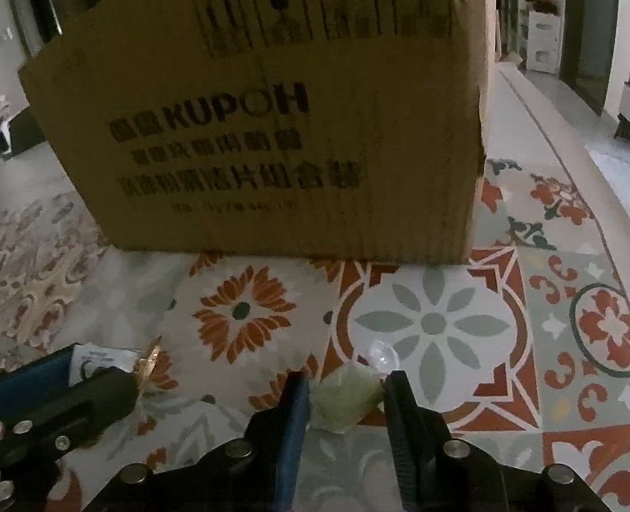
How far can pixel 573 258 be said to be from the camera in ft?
0.503

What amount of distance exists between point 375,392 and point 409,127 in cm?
9.0

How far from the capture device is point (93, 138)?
15.2 cm

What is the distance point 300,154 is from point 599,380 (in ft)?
0.510

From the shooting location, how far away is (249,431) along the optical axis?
0.084m

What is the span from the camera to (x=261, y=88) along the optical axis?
4.59 inches

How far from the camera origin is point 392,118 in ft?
0.371

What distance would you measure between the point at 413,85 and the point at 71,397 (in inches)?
5.74

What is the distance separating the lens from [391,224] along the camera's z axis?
0.150 meters

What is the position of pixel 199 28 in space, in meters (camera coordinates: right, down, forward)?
(-0.042, -0.080, 0.102)

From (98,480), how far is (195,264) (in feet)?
0.431

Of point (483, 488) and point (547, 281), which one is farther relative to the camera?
point (547, 281)

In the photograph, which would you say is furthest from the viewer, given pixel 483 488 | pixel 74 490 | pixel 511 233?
pixel 511 233

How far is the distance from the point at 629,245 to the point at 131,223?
300 millimetres

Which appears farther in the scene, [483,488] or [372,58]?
[372,58]

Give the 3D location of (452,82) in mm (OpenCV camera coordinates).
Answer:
(42, -55, 97)

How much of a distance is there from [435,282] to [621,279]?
0.350 feet

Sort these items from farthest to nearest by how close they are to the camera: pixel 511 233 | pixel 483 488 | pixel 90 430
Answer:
pixel 511 233
pixel 90 430
pixel 483 488

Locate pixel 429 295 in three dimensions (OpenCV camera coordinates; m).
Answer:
(0.052, 0.018, 0.157)

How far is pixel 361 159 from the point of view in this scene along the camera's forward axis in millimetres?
129

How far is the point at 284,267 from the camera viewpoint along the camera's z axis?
18.5 cm

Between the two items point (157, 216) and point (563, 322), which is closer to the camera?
point (563, 322)

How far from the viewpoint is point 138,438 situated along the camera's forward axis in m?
0.130
